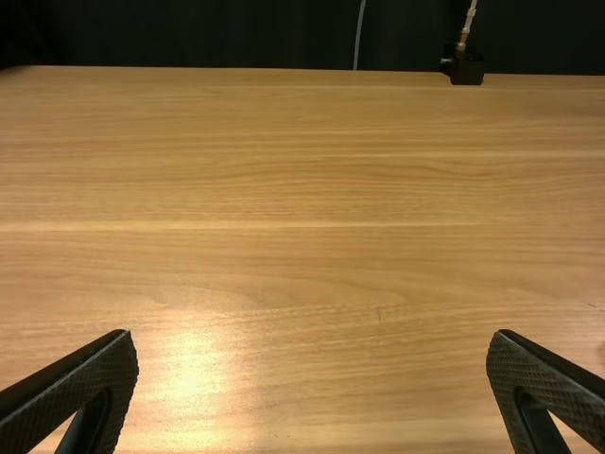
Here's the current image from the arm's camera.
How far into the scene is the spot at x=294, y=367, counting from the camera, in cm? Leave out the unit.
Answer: 21.9
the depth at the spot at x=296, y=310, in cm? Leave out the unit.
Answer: 24.8
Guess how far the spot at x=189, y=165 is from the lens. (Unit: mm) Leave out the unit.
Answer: 370
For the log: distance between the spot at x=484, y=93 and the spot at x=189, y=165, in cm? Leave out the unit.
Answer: 42.7
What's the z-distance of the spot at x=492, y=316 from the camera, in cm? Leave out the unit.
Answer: 25.0
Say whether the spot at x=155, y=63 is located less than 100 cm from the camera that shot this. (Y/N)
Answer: Y
